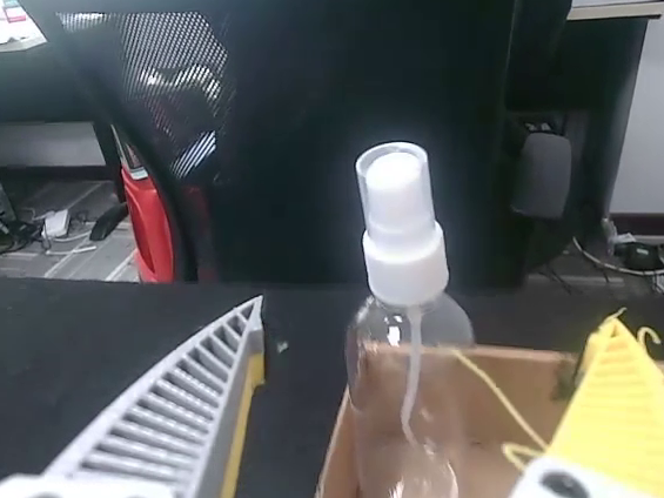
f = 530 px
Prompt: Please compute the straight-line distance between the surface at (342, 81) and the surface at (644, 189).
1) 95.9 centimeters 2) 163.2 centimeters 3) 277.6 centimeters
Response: 2) 163.2 centimeters

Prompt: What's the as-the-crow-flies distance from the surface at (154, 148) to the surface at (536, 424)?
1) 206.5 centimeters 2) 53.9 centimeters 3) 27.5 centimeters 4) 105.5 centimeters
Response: 2) 53.9 centimeters

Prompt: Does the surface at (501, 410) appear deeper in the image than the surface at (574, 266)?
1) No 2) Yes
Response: 1) No

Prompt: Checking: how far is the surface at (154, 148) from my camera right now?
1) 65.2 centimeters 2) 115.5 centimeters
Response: 1) 65.2 centimeters

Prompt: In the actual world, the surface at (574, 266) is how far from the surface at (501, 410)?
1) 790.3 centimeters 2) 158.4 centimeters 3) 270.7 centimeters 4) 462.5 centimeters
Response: 2) 158.4 centimeters

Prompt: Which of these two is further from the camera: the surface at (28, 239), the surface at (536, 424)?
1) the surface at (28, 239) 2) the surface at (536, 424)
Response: 1) the surface at (28, 239)

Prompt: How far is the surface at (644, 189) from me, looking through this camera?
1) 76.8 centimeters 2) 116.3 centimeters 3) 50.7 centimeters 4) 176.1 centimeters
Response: 4) 176.1 centimeters

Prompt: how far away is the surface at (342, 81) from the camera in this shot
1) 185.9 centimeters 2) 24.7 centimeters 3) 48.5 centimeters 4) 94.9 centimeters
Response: 3) 48.5 centimeters

